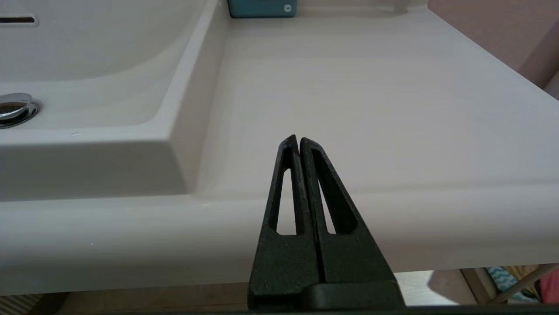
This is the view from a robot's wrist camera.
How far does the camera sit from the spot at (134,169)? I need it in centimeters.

The spot at (134,169) has a depth from the camera of 19.1 cm.

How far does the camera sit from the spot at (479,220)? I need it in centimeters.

The spot at (479,220) has a depth from the camera of 19.8 cm.

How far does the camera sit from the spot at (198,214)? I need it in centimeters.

The spot at (198,214) has a depth from the camera of 19.4 cm.

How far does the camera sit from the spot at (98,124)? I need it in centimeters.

The spot at (98,124) has a depth from the camera of 35.6 cm.

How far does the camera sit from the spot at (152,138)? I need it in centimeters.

The spot at (152,138) has a depth from the camera of 17.8 cm.

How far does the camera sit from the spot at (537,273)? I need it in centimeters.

The spot at (537,273) has a depth from the camera of 78.4 cm.

